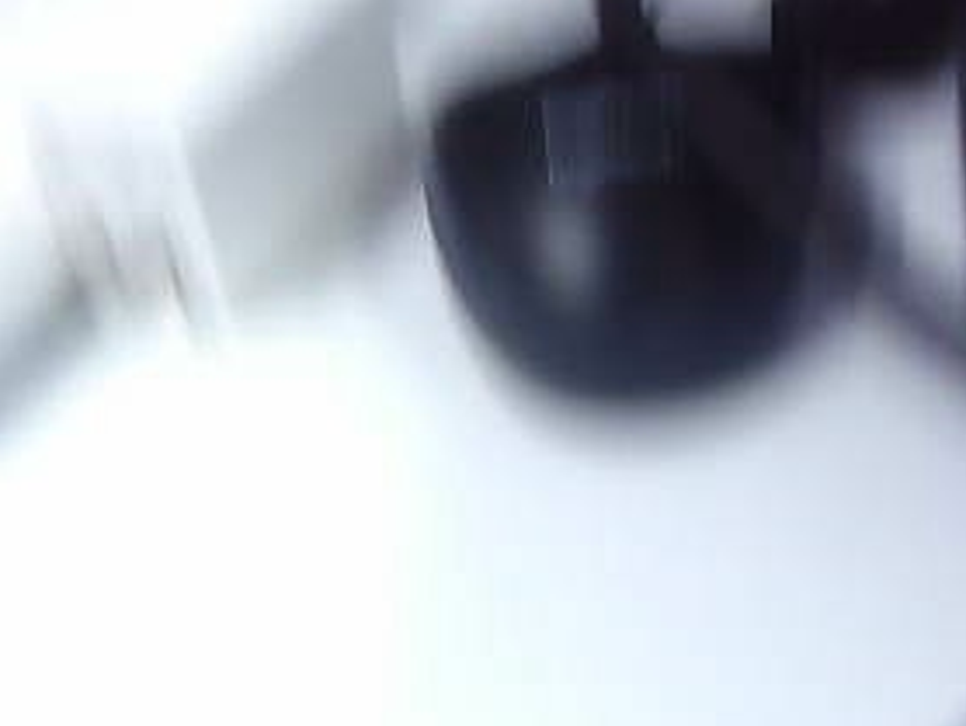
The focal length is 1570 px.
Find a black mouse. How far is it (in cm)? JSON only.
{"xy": [623, 199], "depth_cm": 22.8}
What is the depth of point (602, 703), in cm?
19.8
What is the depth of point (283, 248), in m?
0.279
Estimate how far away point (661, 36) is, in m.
0.250
